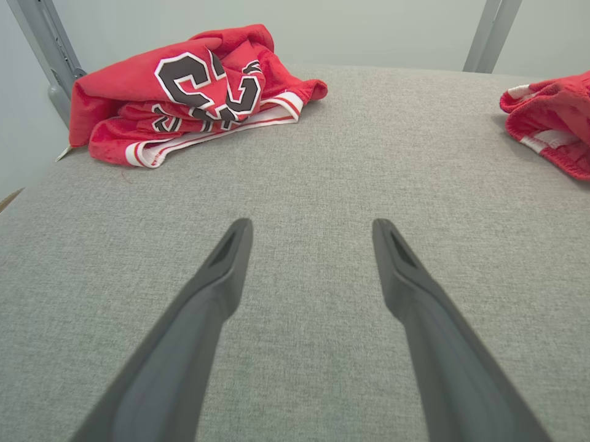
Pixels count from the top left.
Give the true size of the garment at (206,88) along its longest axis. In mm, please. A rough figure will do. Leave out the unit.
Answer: 218
